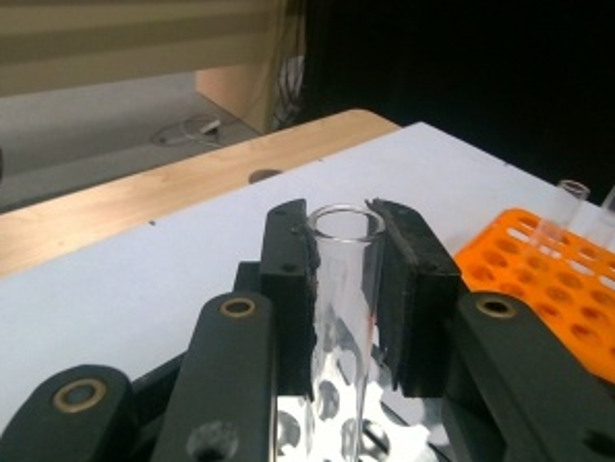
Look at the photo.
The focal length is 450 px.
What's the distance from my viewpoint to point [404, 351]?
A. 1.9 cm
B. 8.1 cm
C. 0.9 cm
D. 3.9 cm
B. 8.1 cm

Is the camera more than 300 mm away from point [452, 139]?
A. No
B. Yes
B. Yes

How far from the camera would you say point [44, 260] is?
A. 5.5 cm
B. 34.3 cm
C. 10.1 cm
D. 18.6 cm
B. 34.3 cm

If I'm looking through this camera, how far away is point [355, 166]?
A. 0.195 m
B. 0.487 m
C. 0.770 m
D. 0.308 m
B. 0.487 m

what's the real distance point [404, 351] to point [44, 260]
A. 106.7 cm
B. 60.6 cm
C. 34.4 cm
C. 34.4 cm

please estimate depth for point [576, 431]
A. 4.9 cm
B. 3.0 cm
A. 4.9 cm

